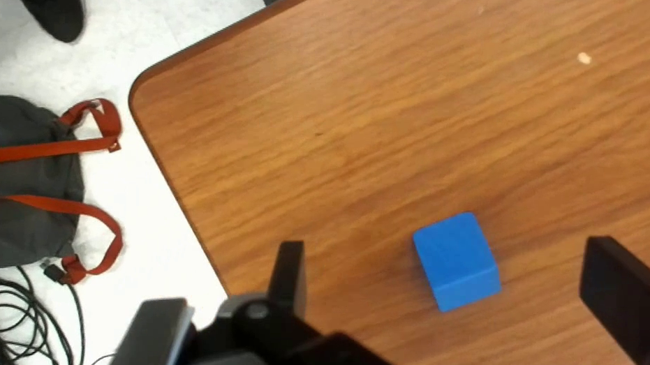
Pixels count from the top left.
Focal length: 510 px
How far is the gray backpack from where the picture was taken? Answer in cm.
Estimated at 90.2 cm.
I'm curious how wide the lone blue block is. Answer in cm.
It measures about 2.9 cm.
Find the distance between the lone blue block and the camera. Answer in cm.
It's roughly 21.6 cm from the lens.
